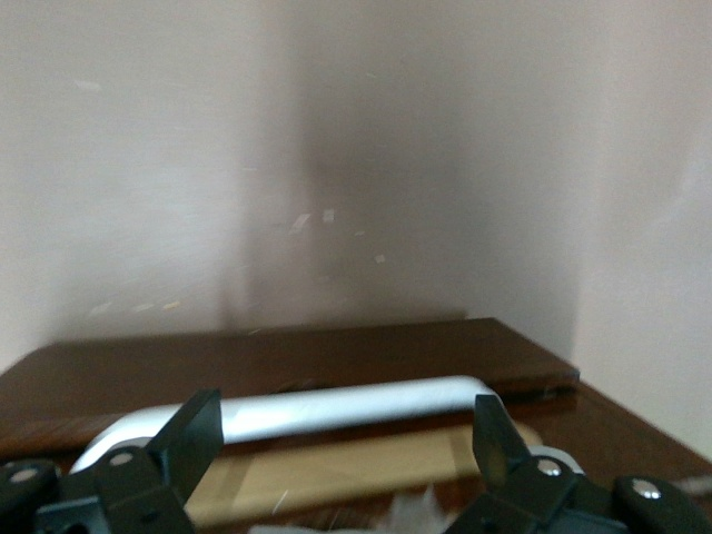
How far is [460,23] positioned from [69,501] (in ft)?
1.097

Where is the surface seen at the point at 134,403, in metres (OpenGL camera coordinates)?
(-0.110, -0.064, -0.209)

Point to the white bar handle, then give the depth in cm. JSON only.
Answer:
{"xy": [334, 406], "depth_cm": 17.7}

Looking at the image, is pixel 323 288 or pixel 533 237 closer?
pixel 323 288

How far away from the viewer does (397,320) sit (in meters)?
0.337

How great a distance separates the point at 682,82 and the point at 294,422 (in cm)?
40.2

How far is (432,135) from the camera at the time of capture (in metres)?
0.313

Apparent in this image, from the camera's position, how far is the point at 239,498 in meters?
0.161

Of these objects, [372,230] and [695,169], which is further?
[695,169]

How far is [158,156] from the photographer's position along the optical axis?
0.906ft

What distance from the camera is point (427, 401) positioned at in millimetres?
189

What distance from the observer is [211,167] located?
28.5cm

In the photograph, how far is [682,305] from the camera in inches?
15.69

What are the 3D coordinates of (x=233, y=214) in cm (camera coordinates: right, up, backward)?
(-8.6, 3.9, -29.4)

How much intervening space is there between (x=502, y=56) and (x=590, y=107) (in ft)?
0.279

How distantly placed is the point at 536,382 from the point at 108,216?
0.924 feet

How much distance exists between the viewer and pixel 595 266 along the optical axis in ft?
1.207
